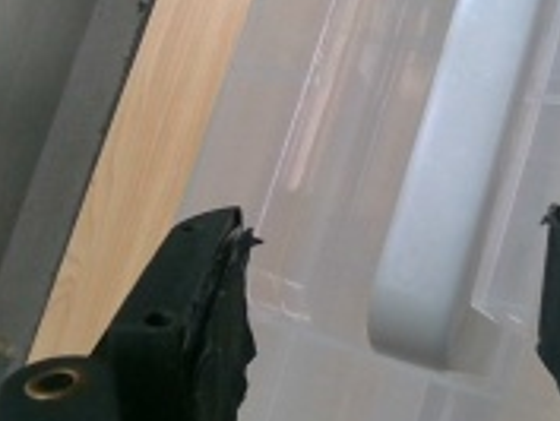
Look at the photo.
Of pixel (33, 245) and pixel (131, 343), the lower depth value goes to pixel (131, 343).
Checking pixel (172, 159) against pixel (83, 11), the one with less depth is pixel (172, 159).
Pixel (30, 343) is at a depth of one hundred forty-nine centimetres.
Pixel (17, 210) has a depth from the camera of one hundred sixty-six centimetres.
